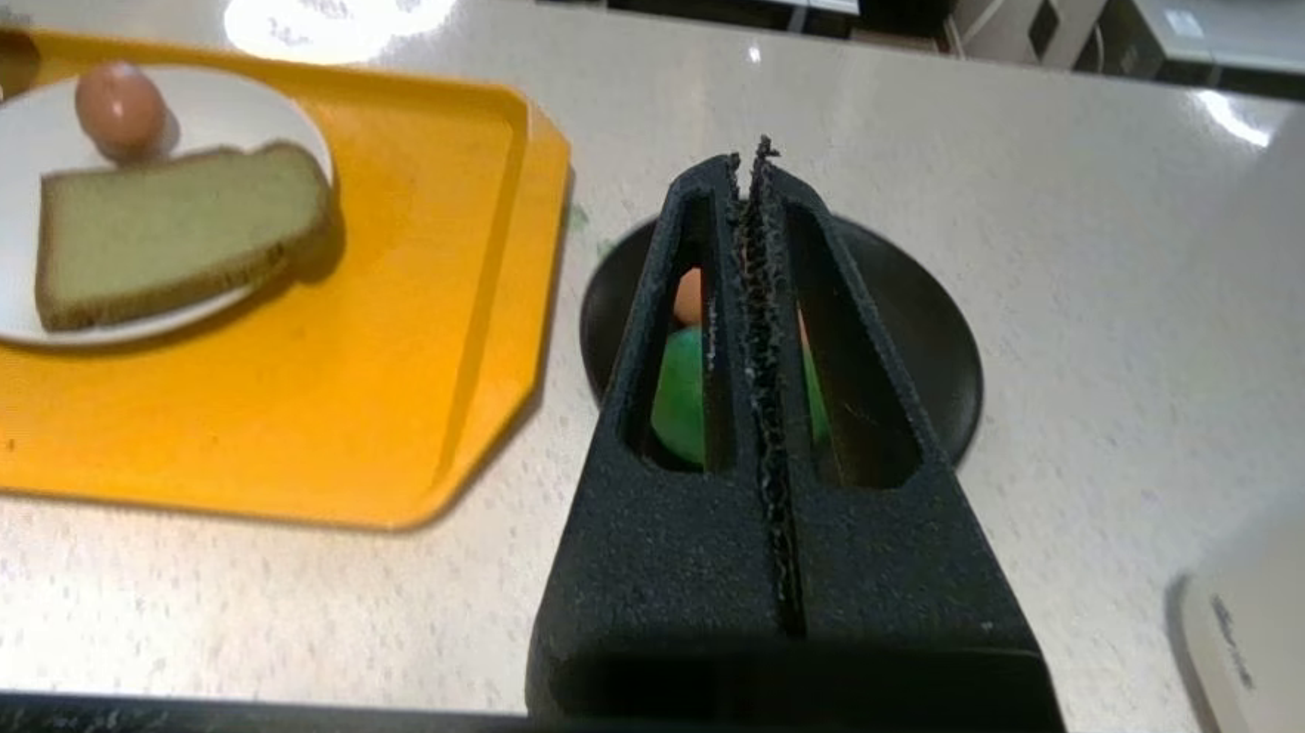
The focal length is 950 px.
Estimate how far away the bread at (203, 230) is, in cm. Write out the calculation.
Actual size ≈ 13.1 cm
Edges: (39, 255), (329, 212)
Apparent size = √((329 - 39)² + (255 - 212)²) = 293 px
Depth = focal length · actual size / apparent size = 950 · 13.1 / 293 = 42.5 cm
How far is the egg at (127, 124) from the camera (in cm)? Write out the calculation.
Actual size ≈ 5.2 cm
Edges: (99, 67), (144, 157)
Apparent size = √((144 - 99)² + (157 - 67)²) = 101 px
Depth = focal length · actual size / apparent size = 950 · 5.2 / 101 = 48.9 cm
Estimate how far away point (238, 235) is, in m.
0.456
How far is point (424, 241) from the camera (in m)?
0.512
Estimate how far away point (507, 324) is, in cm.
44.4
